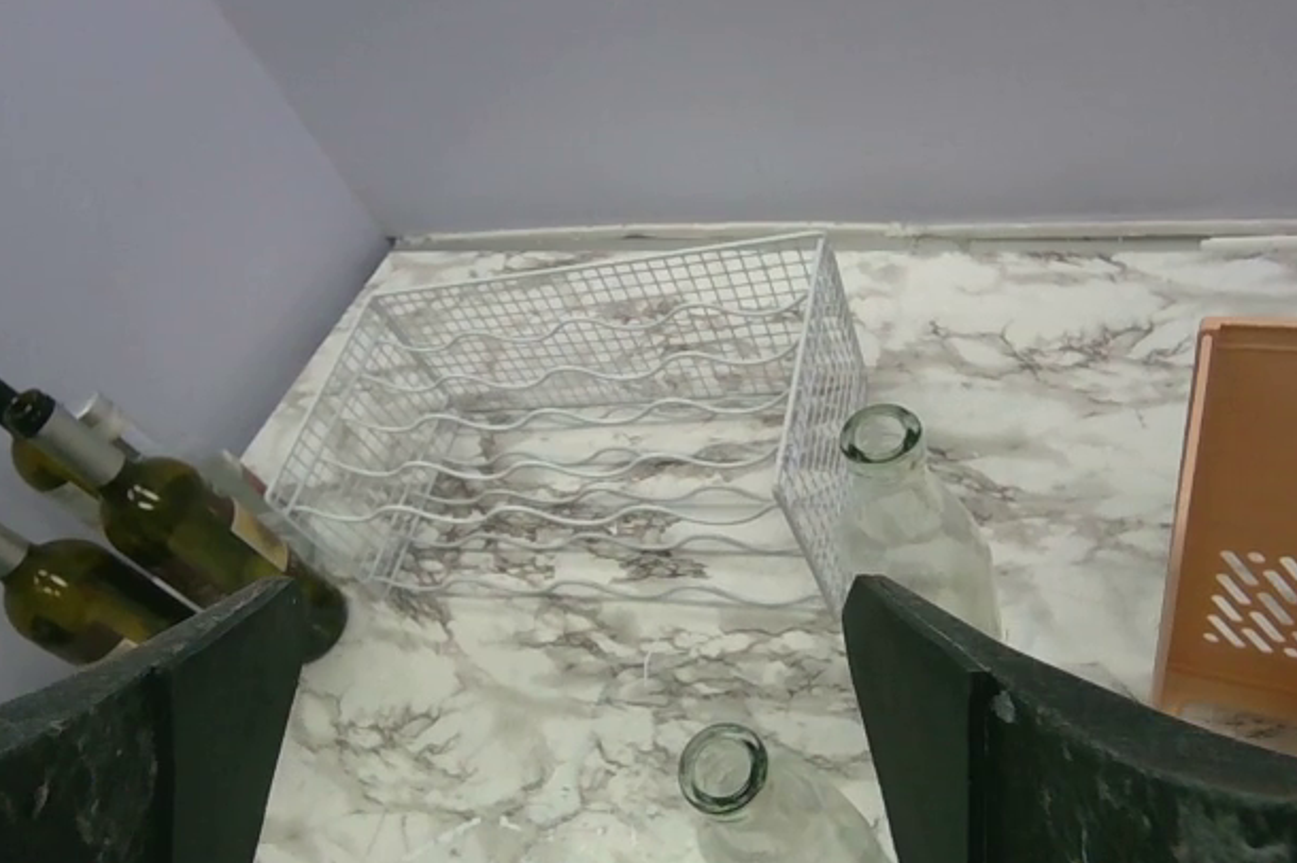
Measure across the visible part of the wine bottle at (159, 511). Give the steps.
Actual span ≈ 28.8 cm
Endpoints: (13, 399), (330, 643)
Apparent span = √((330 − 13)² + (643 − 399)²) = 400 px
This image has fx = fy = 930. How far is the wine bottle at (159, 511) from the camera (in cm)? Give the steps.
Depth = focal length × actual span / apparent span = 930 × 28.8 / 400 = 67.0 cm
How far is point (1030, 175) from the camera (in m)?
0.701
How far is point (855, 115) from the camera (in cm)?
72.1
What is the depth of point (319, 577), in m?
0.735
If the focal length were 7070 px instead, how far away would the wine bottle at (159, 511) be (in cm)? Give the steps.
Depth = focal length × actual span / apparent span = 7070 × 28.8 / 400 = 509.0 cm
